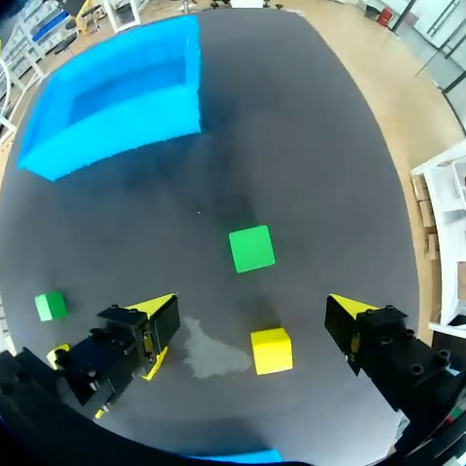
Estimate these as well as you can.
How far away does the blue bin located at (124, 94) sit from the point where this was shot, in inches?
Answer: It's roughly 7.5in from the lens.
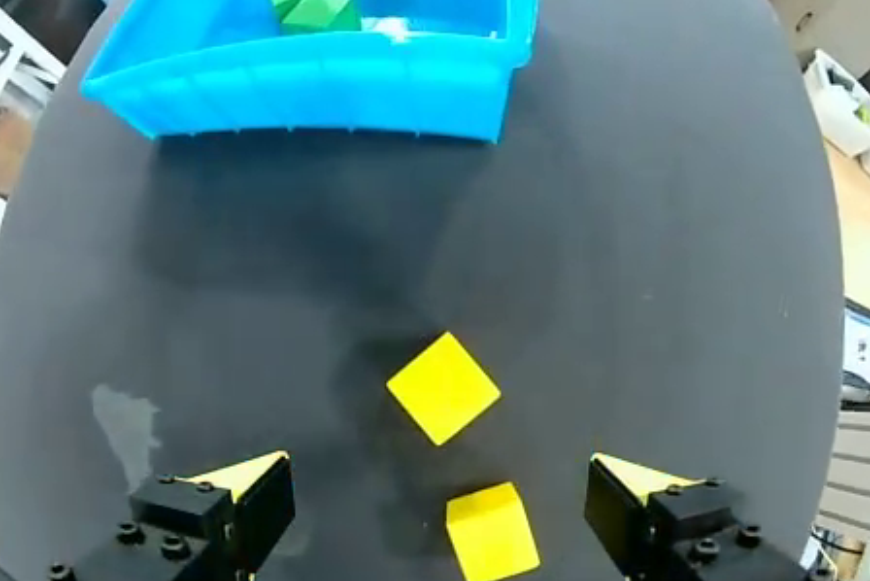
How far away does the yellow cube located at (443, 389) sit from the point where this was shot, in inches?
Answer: It's roughly 5.6in from the lens.
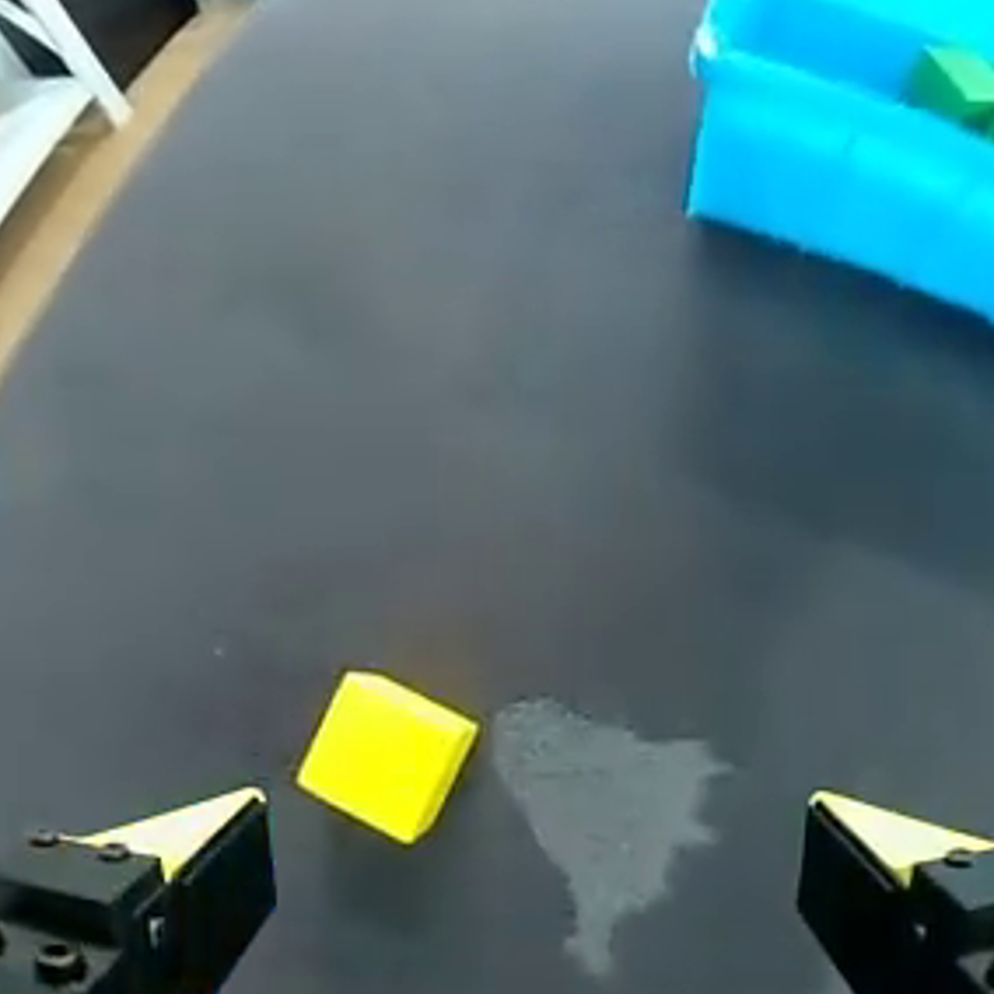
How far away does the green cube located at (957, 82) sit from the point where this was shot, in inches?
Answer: It's roughly 7.5in from the lens.
